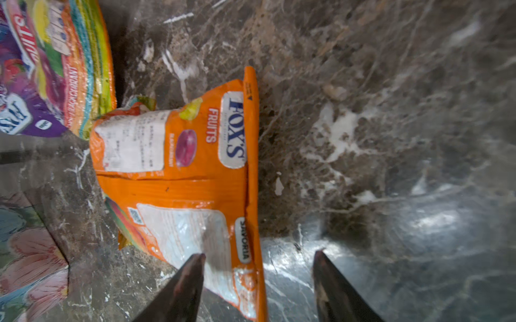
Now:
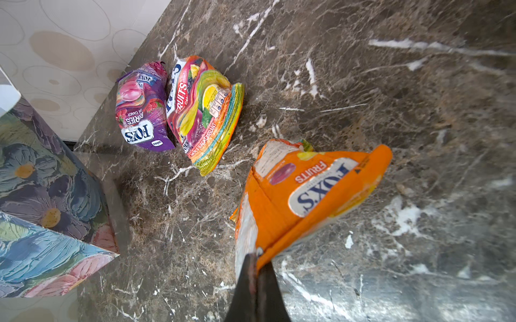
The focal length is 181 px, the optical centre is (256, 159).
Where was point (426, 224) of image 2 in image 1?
[367, 134]
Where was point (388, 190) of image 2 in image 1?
[314, 99]
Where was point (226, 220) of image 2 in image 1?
hidden
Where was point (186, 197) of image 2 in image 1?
hidden
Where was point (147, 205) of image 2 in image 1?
[69, 207]
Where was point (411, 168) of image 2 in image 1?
[338, 55]
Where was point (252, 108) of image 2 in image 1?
[134, 36]
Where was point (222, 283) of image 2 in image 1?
[162, 273]
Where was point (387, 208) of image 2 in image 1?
[316, 126]
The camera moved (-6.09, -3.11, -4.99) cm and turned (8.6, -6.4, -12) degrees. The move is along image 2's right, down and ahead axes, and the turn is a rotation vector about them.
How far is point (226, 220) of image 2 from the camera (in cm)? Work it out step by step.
Same point in image 1: hidden, so can't triangulate
Estimated depth ~ 24.3 cm
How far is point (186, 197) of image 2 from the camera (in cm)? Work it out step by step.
Same point in image 1: hidden, so can't triangulate
Estimated depth ~ 29.2 cm
